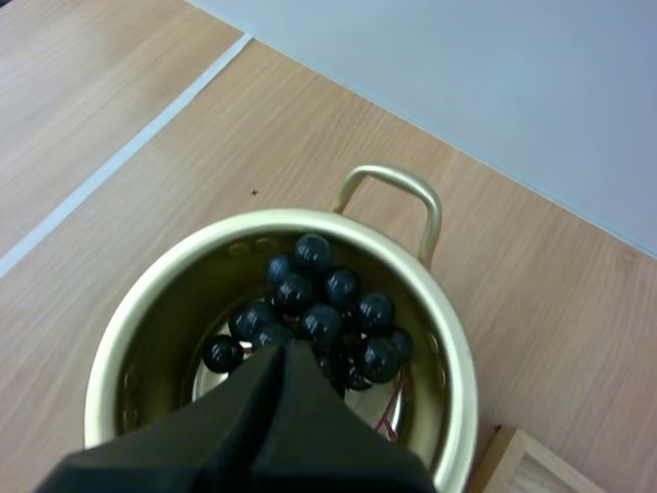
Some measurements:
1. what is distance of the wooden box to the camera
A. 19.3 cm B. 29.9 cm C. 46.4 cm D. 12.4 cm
A. 19.3 cm
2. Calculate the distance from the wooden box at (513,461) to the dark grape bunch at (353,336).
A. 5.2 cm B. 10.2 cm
B. 10.2 cm
